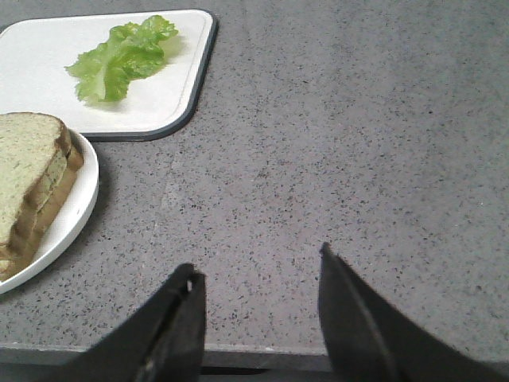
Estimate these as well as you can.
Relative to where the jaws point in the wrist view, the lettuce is 0.048 meters up.
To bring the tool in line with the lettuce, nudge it left.
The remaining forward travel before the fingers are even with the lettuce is 0.367 meters.
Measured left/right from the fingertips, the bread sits 0.176 meters left.
